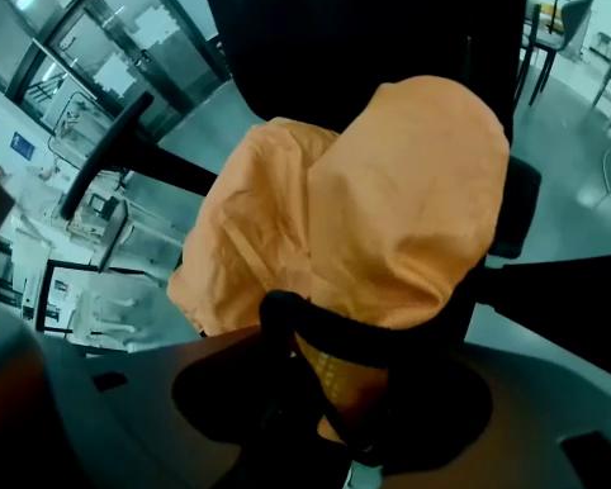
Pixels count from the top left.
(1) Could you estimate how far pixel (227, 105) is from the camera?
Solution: The estimated depth of pixel (227, 105) from the camera is 183 centimetres.
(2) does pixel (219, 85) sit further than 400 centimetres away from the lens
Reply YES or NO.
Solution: NO
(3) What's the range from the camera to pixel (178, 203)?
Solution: The estimated depth of pixel (178, 203) from the camera is 131 centimetres.
